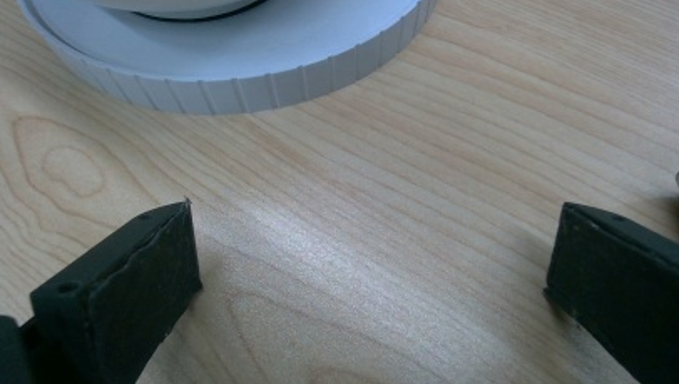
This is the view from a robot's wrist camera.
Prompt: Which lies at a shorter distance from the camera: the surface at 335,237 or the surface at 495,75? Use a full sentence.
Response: For the surface at 335,237 versus the surface at 495,75, closer to the camera is the surface at 335,237.

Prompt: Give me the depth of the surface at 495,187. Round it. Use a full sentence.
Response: From the lens, the surface at 495,187 is about 11 centimetres away.

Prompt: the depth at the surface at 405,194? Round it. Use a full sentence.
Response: The camera's distance to the surface at 405,194 comes out to 11 centimetres.

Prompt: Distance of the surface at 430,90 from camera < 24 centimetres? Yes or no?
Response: Yes

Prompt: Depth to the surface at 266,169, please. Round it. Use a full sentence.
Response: The estimated depth of the surface at 266,169 from the camera is 11 centimetres.

